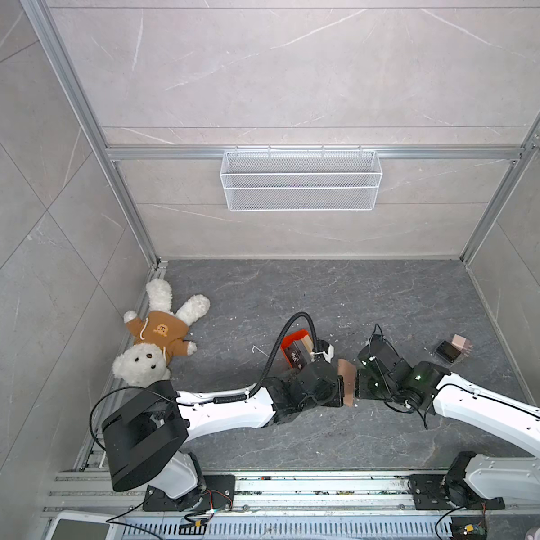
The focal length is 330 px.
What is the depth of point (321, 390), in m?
0.64
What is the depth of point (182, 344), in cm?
94.6
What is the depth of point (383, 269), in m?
1.20
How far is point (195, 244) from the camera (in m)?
1.22
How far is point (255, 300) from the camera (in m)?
1.11
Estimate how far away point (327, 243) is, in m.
1.22
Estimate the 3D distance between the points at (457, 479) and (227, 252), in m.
0.98
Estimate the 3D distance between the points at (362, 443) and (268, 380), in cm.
36.6
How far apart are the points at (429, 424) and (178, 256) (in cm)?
101.7
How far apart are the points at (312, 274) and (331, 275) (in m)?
0.07
